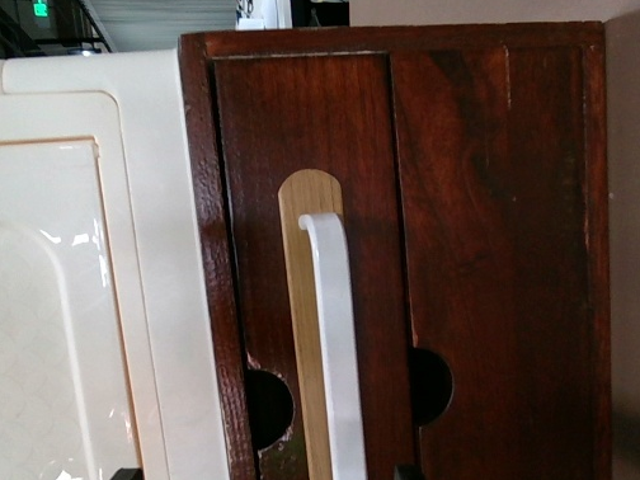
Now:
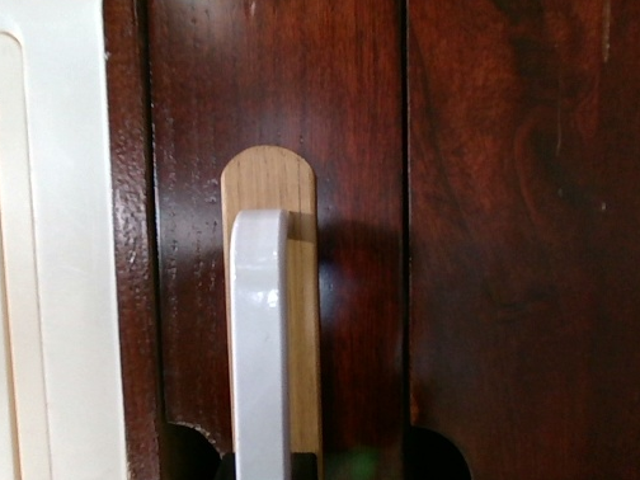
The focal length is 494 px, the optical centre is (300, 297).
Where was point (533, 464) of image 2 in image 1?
[487, 362]
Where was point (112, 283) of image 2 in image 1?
[201, 274]
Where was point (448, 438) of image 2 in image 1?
[436, 353]
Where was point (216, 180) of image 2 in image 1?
[274, 195]
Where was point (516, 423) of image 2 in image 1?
[475, 337]
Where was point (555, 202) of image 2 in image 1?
[488, 197]
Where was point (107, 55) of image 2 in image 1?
[187, 107]
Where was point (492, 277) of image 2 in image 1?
[455, 246]
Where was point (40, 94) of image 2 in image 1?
[134, 137]
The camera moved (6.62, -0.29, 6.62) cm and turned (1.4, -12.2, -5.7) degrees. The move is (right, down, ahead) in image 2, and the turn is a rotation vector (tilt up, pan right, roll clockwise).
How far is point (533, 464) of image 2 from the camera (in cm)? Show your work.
Same point in image 1: (487, 362)
Lens distortion: small
Without the rotation = (487, 362) rotated by (-1.4, 12.2, 5.7) degrees = (612, 408)
Shift in x = 612 - 533 = 79 px
Pixels from centre = 612 - 300 = 312 px
Depth = (focal length · move right - pixels from centre · move ahead) / shift = (494 · 6.62 - 312 · 6.62) / 79 = (3270.28 - 2065.44) / 79 = 1204.84 / 79 = 15.3 cm
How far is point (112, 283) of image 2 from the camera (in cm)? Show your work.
Same point in image 1: (201, 274)
Lens distortion: small
Without the rotation = (201, 274) rotated by (-1.4, 12.2, 5.7) degrees = (309, 282)
Shift in x = 309 - 112 = 197 px
Pixels from centre = 309 - 300 = 9 px
Depth = (focal length · move right - pixels from centre · move ahead) / shift = (494 · 6.62 - 9 · 6.62) / 197 = (3270.28 - 59.58) / 197 = 3210.7 / 197 = 16.3 cm
